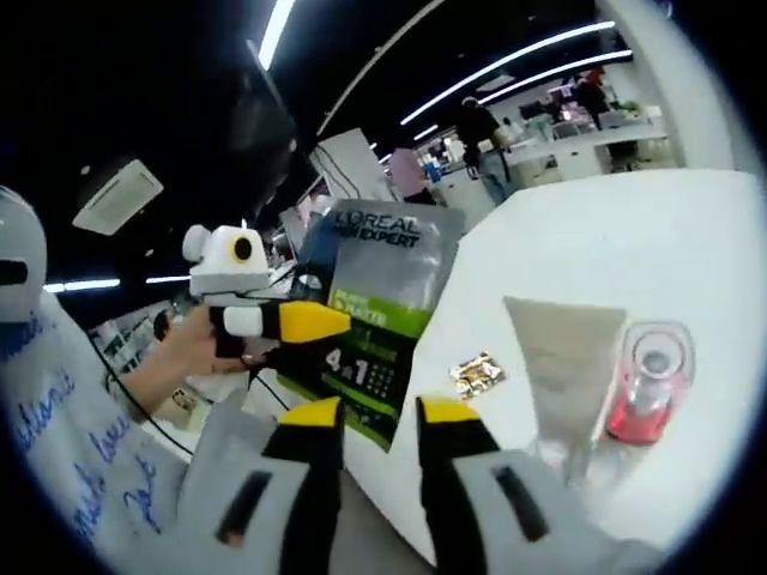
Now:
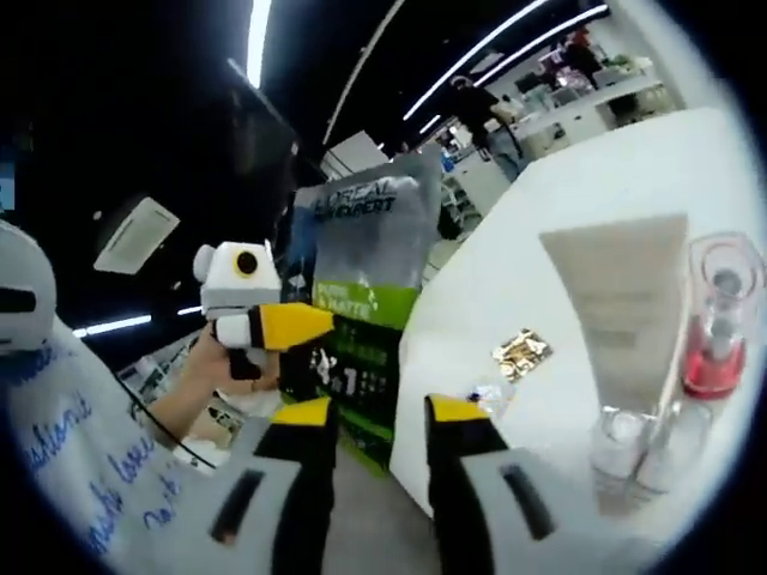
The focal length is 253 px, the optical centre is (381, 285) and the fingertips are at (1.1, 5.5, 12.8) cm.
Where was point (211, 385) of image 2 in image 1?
[189, 365]
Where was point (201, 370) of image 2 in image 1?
[184, 349]
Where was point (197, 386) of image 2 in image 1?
[175, 365]
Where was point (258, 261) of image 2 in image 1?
[252, 247]
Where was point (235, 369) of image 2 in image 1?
[220, 350]
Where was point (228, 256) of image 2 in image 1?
[225, 241]
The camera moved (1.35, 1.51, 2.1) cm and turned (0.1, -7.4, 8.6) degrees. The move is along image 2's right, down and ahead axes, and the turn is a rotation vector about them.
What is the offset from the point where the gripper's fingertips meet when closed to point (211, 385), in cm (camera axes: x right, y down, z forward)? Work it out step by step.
Match in image 1: (189, 365)
Lens distortion: too large to triangulate
Depth ≈ 21.6 cm
Right of the camera ≈ -18.7 cm
Down from the camera ≈ 11.0 cm
Offset = (right, down, depth) − fingertips = (-18.7, 11.0, 21.6) − (1.1, 5.5, 12.8) = (-19.8, 5.5, 8.8) cm
Would closing now pinch that exact spot? no
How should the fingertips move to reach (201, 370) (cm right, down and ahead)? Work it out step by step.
Match in image 1: (184, 349)
Lens distortion: too large to triangulate
Depth ≈ 20.7 cm
Right of the camera ≈ -19.1 cm
Down from the camera ≈ 9.0 cm
Offset = (right, down, depth) − fingertips = (-19.1, 9.0, 20.7) − (1.1, 5.5, 12.8) = (-20.2, 3.5, 7.9) cm
Would closing now pinch that exact spot? no
